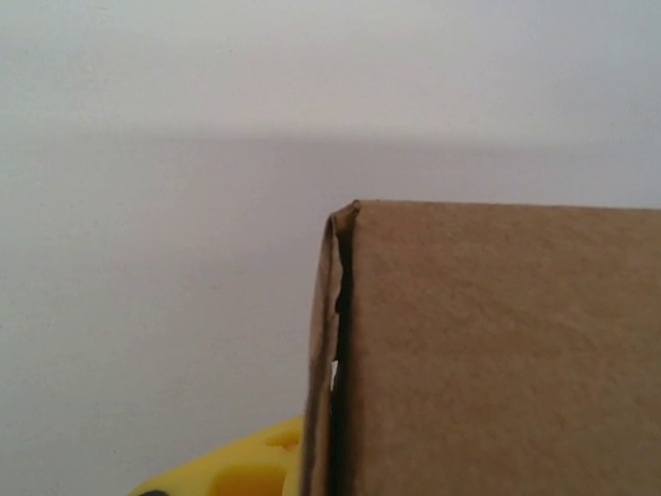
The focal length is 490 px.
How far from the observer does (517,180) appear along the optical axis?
0.791 feet

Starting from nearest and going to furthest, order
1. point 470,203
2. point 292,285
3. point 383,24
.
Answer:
1. point 292,285
2. point 470,203
3. point 383,24

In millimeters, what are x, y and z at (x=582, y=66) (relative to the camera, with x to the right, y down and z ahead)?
(149, -107, 289)

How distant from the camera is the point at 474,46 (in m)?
0.273

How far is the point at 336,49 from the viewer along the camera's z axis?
246 mm

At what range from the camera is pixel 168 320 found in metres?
0.174

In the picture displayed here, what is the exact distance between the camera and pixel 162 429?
0.523 feet

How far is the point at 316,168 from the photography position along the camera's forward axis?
21.5 centimetres

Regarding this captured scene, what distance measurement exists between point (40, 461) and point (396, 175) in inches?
6.84

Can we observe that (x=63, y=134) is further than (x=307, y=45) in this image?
No

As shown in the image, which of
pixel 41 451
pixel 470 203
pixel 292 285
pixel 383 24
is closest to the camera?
pixel 41 451

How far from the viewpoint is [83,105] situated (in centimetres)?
19.9

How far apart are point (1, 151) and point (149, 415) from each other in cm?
11.6

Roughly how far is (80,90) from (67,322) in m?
0.099

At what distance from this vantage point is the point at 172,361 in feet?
0.554

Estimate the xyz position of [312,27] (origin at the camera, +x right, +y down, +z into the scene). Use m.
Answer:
(-0.009, -0.111, 0.248)

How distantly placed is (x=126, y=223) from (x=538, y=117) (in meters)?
0.214

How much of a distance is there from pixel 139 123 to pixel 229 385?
11.4 centimetres

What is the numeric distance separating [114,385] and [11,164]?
94 millimetres

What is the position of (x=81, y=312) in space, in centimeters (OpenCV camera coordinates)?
(-8.7, 2.3, 16.8)

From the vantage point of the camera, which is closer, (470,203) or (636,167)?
(470,203)

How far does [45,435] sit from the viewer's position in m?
0.150

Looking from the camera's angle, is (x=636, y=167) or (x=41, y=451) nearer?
(x=41, y=451)
